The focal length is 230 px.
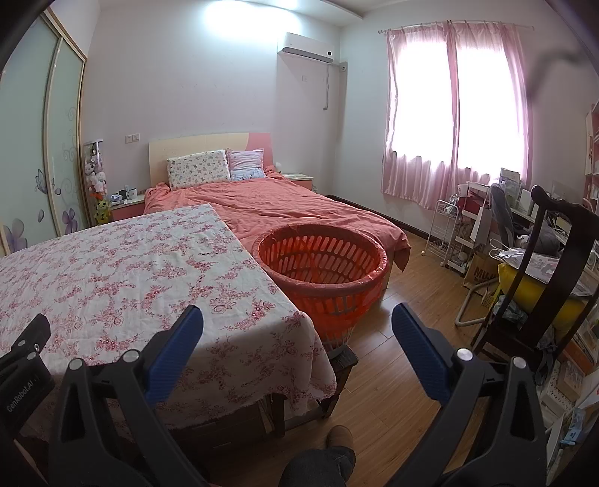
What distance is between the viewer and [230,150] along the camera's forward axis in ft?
7.814

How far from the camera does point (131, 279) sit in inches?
12.34

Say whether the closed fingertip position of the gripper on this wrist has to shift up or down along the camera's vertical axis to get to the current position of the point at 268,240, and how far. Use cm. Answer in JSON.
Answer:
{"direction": "up", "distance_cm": 4.6}

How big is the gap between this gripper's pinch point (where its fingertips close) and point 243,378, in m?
0.210

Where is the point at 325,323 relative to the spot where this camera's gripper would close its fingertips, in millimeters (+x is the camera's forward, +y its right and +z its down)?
(250, 46, 99)

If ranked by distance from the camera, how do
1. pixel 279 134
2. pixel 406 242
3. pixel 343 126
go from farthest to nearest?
pixel 343 126
pixel 279 134
pixel 406 242

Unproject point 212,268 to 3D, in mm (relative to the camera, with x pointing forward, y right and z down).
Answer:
(368, -145, 39)

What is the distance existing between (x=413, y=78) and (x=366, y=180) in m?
1.532

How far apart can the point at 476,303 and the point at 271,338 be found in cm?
173.9

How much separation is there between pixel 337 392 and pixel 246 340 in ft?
1.764

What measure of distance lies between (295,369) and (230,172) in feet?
7.841

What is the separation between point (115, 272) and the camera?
0.322 m

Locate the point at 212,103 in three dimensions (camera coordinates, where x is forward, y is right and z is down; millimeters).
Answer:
(2160, -993, -1622)

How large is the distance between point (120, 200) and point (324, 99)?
2.960 m

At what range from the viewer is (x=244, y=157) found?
2.455 m

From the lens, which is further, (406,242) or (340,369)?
(406,242)

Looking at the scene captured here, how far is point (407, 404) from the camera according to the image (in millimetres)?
741

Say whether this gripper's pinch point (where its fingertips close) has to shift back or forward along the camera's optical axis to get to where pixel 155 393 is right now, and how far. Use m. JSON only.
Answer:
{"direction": "back", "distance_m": 0.072}

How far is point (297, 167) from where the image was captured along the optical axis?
309.3cm

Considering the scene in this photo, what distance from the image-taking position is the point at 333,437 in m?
0.593

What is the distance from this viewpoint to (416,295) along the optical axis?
1452mm

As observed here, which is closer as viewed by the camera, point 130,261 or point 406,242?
point 130,261

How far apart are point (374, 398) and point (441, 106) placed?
258.0 cm

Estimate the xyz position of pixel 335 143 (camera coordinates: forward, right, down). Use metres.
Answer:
(3.252, 0.569, -1.550)

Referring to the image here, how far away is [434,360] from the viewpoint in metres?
0.068

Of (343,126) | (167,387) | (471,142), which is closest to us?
(167,387)

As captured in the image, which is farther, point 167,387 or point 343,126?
point 343,126
